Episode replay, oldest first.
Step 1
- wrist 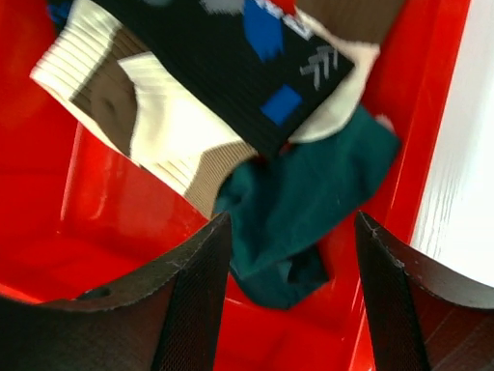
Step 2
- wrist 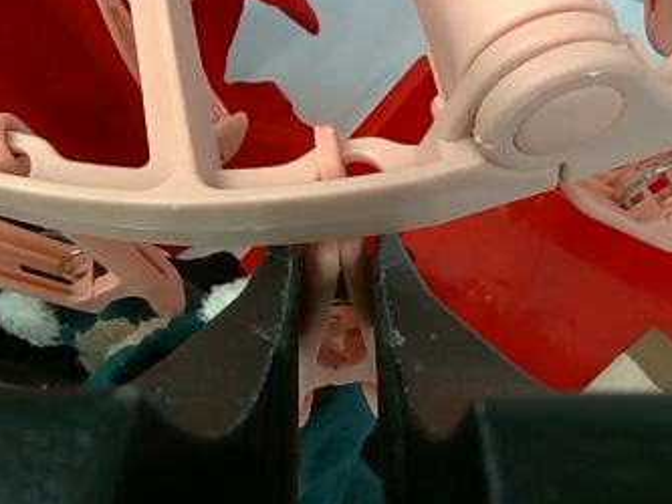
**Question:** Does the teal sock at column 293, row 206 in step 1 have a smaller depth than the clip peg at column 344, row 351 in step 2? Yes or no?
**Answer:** no

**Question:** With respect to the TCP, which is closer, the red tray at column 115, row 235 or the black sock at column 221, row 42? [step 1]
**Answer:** black sock

